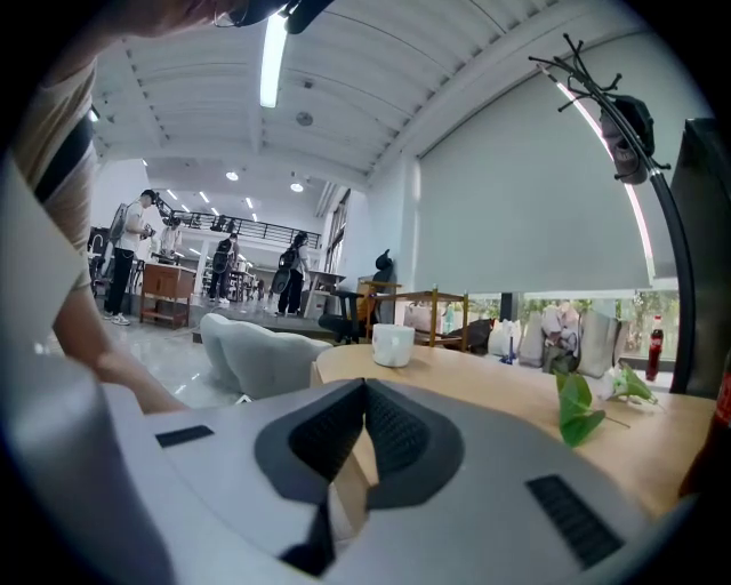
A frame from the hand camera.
Q1. I want to know how far the tabletop at pixel (491, 383) is from the spot at (288, 417). Reply in plain English.
A1. My estimate is 0.40 meters.

Q2. The spot at (330, 334) is less than 4.6 meters from camera, true?
A2. yes

Q3. How far does the tabletop at pixel (491, 383) lie from the point of view of this shot? Reply in plain English.
A3. Maybe 0.29 meters.

Q4. Which is farther out, the spot at (218, 385) or the spot at (223, 194)? Reply in plain English.
A4. the spot at (223, 194)

